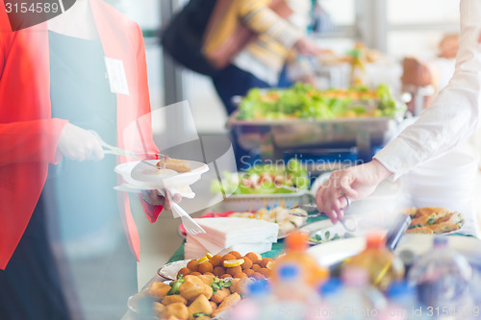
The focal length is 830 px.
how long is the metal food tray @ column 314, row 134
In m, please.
0.62
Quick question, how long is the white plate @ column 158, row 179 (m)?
0.19
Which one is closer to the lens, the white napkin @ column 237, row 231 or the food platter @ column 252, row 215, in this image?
white napkin
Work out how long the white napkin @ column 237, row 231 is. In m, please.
0.19
